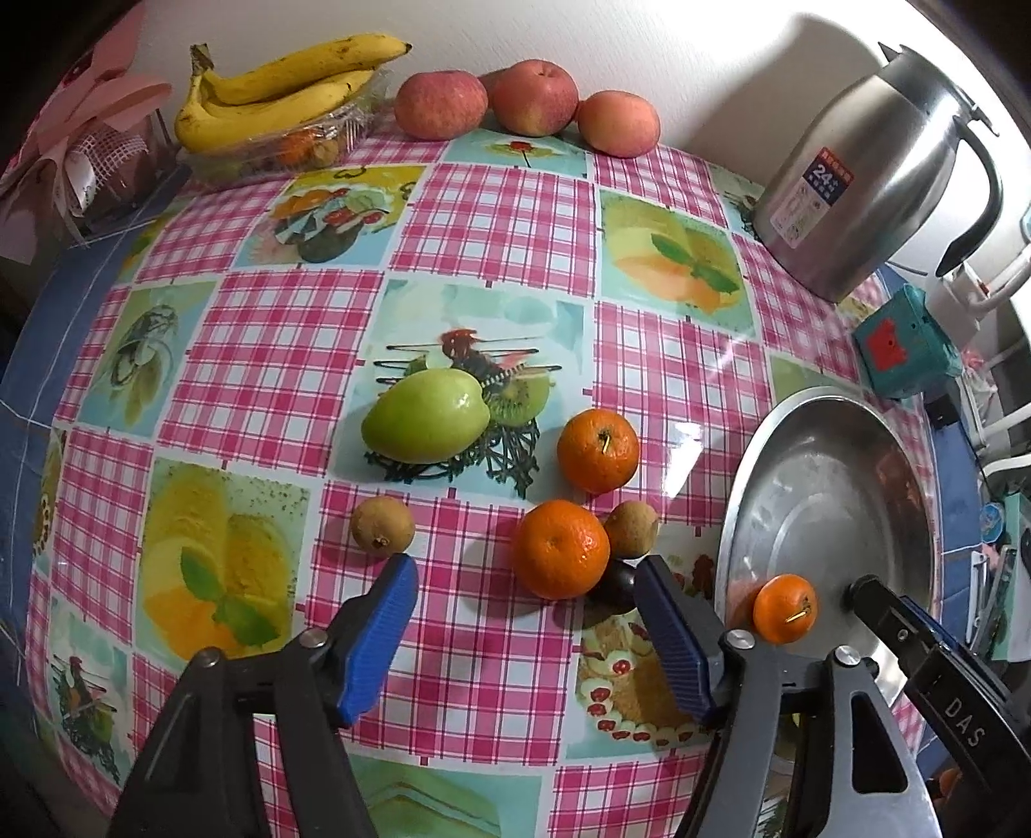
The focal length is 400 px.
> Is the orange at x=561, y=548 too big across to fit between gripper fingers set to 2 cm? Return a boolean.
True
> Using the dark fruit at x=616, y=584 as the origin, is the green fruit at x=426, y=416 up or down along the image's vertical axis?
Up
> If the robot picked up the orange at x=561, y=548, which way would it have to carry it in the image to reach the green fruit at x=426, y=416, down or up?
Up
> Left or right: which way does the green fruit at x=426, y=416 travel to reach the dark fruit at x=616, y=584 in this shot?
Right
